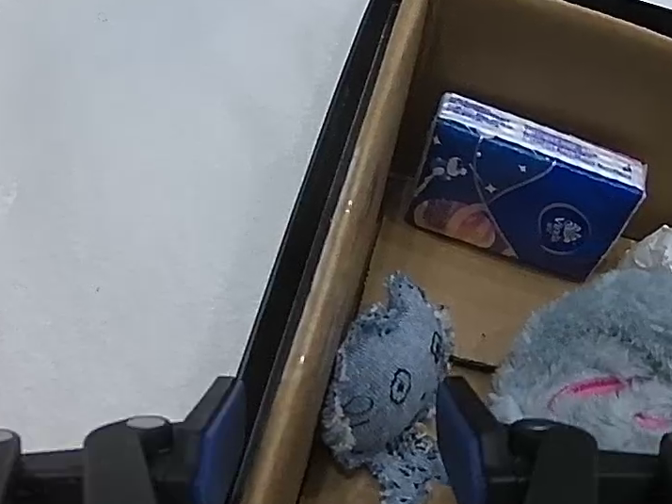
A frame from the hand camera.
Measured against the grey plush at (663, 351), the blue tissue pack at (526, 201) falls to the left in the image.
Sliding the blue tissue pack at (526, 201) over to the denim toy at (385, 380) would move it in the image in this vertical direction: down.
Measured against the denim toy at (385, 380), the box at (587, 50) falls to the right in the image.
